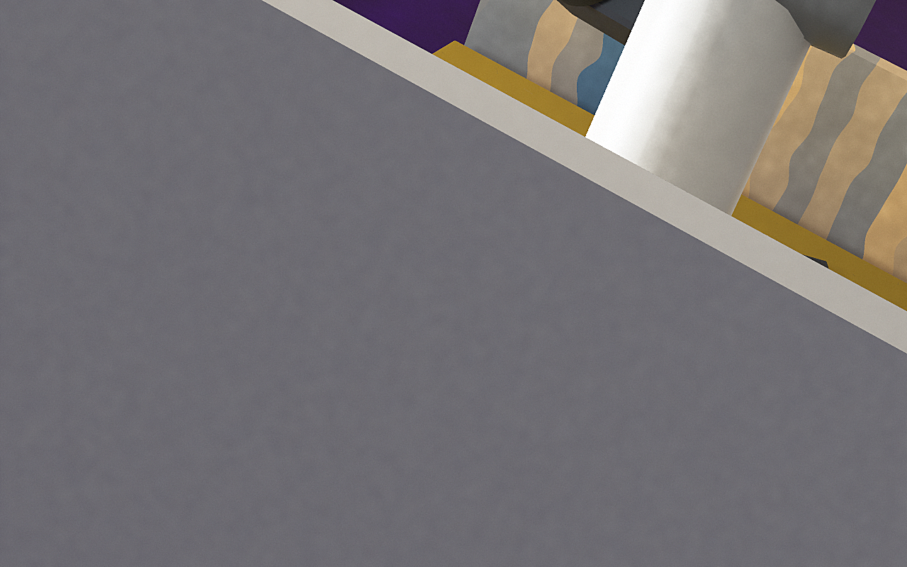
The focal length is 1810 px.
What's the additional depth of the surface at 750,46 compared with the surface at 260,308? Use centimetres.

about 9.8 cm

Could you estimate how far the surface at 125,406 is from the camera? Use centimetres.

about 56.8 cm

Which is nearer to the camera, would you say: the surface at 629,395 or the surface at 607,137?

the surface at 629,395

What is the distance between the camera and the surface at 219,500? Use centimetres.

about 56.5 cm

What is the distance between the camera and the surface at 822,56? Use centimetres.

about 151.6 cm

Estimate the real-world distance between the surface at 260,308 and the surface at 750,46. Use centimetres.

about 20.7 cm

